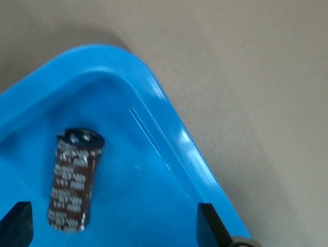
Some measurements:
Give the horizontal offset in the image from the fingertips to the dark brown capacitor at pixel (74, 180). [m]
About 0.024m to the left.
